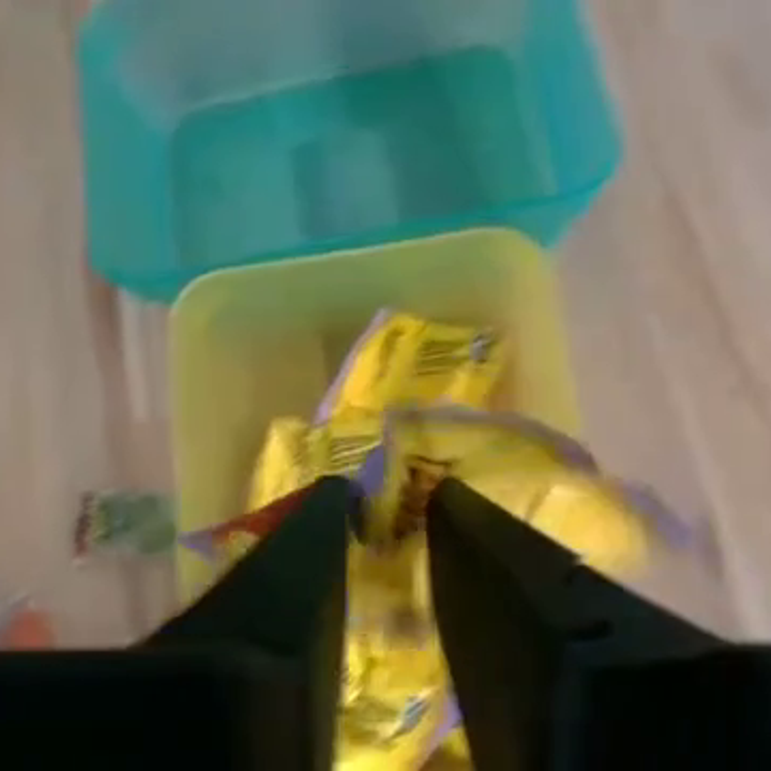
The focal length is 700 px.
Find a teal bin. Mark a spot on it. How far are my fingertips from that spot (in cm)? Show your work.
Where the fingertips would meet: pixel (395, 504), depth ≈ 10.9 cm
Teal bin: pixel (307, 127), depth ≈ 32.2 cm
Ahead = object depth - fingertip depth = 32.2 - 10.9 = 21.3 cm
Right of the fingertips ≈ -2.0 cm
Down from the fingertips ≈ -13.9 cm
Distance = sqrt(ahead^2 + right^2 + down^2) = sqrt(21.3^2 + (-2.0)^2 + (-13.9)^2) = 25.5 cm
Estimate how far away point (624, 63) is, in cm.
30.5
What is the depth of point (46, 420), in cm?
30.9
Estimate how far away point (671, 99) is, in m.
0.30
